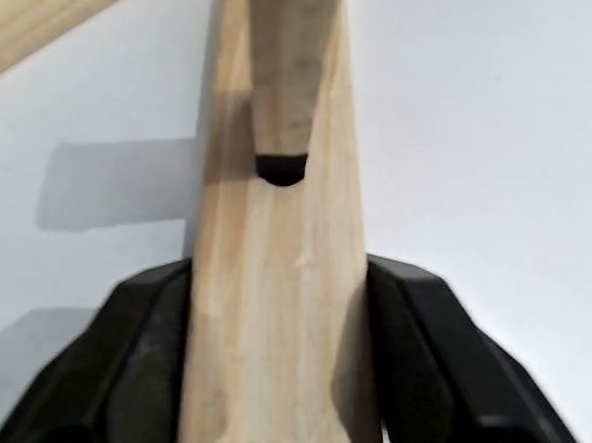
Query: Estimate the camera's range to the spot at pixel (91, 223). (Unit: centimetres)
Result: 10.2 centimetres
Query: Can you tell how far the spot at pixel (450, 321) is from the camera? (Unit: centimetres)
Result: 6.4 centimetres
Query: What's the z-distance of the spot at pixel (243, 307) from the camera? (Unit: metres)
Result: 0.079 metres
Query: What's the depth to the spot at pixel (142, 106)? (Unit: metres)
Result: 0.122 metres
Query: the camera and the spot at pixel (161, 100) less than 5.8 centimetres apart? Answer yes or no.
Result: No
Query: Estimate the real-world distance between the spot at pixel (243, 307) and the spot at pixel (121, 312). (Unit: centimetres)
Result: 2.5 centimetres
